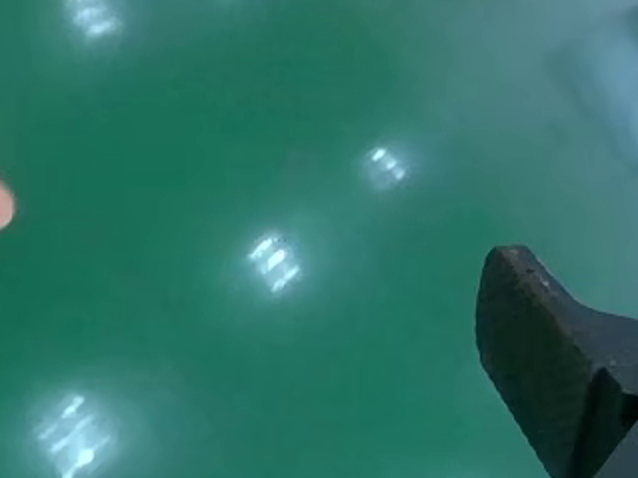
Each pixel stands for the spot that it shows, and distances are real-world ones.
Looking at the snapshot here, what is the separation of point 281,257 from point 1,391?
13.91 inches

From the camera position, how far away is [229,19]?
98.0 cm

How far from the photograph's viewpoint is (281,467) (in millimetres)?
723

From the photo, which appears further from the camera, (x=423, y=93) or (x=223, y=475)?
(x=423, y=93)

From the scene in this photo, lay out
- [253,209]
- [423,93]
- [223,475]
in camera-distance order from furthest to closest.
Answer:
[423,93] > [253,209] > [223,475]

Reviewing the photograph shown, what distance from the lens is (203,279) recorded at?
753 millimetres

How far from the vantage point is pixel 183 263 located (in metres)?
0.744

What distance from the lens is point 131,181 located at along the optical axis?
74.3 cm

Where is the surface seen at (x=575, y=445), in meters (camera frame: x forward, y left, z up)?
(0.128, -0.034, -0.028)

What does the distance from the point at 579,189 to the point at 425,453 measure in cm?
76.4

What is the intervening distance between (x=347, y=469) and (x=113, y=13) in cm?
47.9

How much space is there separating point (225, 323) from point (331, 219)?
23.5 centimetres

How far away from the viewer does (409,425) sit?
0.883 metres

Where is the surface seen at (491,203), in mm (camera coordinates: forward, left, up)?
(1252, -225, 49)

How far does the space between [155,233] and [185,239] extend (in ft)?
0.110

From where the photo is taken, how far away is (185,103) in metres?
0.849

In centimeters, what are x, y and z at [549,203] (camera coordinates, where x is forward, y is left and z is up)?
(140.1, -33.5, 5.4)

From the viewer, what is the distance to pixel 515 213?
129.3 centimetres

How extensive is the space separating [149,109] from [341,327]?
28.1 centimetres

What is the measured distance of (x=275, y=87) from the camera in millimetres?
988

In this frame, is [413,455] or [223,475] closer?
[223,475]

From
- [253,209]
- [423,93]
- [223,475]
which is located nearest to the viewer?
[223,475]
